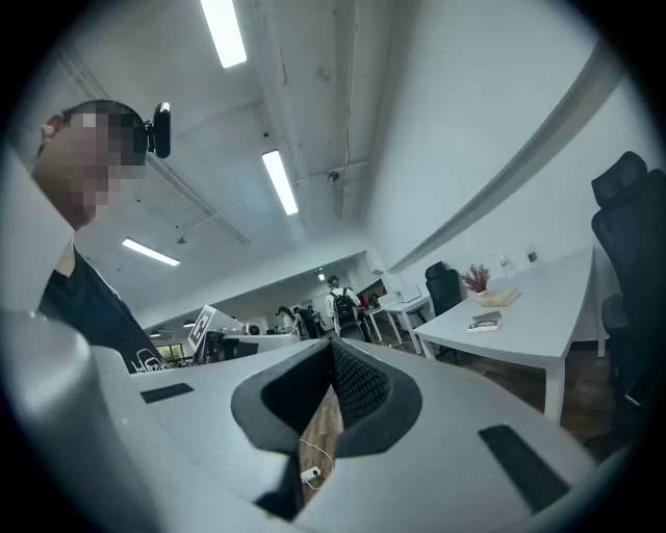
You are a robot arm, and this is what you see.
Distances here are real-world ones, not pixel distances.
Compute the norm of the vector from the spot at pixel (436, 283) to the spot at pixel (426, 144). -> 166 cm
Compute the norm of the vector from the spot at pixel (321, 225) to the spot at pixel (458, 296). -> 315 cm
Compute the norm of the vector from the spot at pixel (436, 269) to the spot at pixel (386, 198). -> 133 cm
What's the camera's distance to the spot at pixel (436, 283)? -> 187 cm
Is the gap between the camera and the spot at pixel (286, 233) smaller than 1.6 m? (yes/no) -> No
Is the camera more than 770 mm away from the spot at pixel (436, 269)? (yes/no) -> Yes
